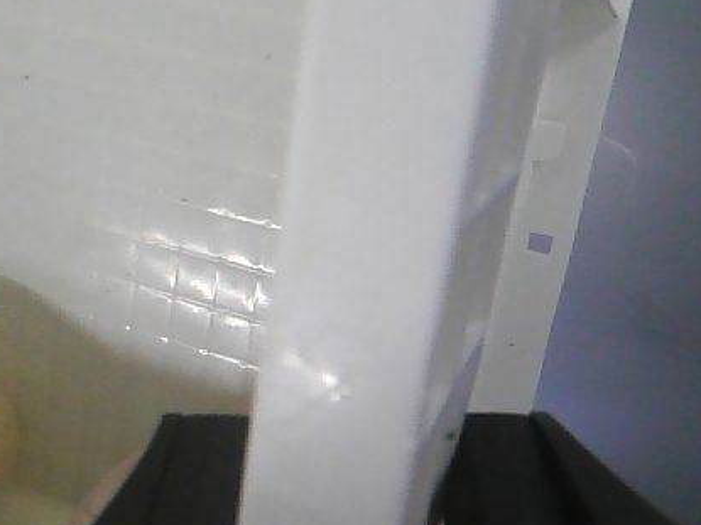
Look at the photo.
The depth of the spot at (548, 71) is 0.20 metres.
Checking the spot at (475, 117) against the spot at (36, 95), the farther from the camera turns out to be the spot at (36, 95).
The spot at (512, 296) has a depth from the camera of 0.20 metres.
